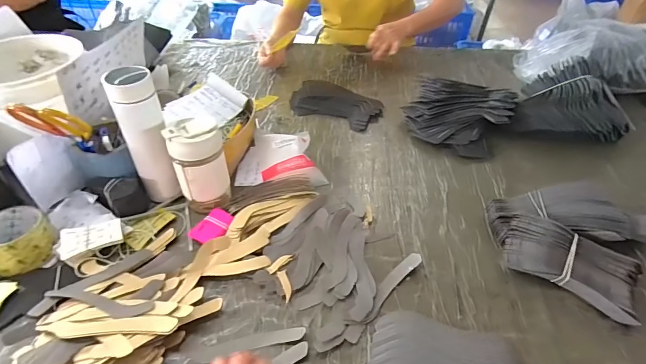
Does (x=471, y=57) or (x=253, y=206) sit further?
(x=471, y=57)

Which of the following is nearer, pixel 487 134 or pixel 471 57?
pixel 487 134

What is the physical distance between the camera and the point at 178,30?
1135 mm

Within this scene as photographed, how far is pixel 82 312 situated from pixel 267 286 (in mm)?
234

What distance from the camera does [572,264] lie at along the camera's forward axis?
0.516 meters

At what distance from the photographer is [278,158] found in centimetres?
69.9

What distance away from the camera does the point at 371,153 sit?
77.4 centimetres

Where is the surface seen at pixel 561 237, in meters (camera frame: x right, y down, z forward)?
(0.341, 0.080, 0.531)

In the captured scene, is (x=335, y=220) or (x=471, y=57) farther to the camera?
(x=471, y=57)

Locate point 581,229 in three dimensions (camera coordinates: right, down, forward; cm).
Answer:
(38.4, 7.0, 55.1)

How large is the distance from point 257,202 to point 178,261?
0.151 m

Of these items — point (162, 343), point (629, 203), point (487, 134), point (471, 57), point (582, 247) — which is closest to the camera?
point (162, 343)

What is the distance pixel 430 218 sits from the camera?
63.2 cm

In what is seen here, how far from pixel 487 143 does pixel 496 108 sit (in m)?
0.082

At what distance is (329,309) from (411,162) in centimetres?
37.1

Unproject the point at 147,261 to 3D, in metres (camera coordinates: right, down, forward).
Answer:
(-0.261, 0.117, 0.552)

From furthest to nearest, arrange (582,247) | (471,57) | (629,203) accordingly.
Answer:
1. (471,57)
2. (629,203)
3. (582,247)

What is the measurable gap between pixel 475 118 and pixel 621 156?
0.965ft

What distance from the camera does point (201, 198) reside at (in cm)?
61.5

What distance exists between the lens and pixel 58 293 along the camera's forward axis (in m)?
0.494

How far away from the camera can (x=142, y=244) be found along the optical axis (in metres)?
0.582

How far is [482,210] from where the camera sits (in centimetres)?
64.9

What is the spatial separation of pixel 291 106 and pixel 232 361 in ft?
2.059
